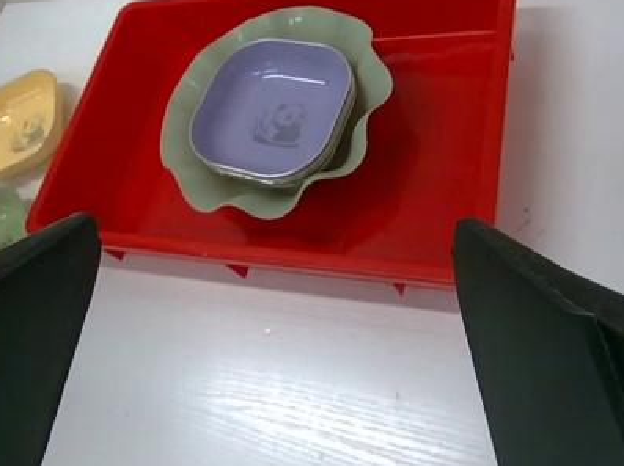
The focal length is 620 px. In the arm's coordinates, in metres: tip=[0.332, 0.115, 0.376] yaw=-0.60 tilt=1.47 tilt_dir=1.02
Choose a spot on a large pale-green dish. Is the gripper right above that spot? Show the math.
Large pale-green dish: at (370, 91)
Going straight down, the gripper lands at: (491, 442)
Error right in the picture ≈ -0.050 m
Error up in the picture ≈ 0.275 m
Picture right, in the arm's axes = (cos(yaw), sin(yaw)) = (cos(-0.60), sin(-0.60)) = (0.825, -0.565)
Picture up, in the arm's axes = (-sin(yaw), cos(yaw)) = (0.565, 0.825)
Move = error right × picture right + error up × picture up = -0.050 × (0.825, -0.565) + 0.275 × (0.565, 0.825) = (0.114, 0.255) m
Target = tip + move = (0.332, 0.115) + (0.114, 0.255) = (0.446, 0.370) m
Distance to move = √(0.114² + 0.255²) = 0.279 m
Lined up (within 0.02 m)? 0.279 ≥ 0.02, so no
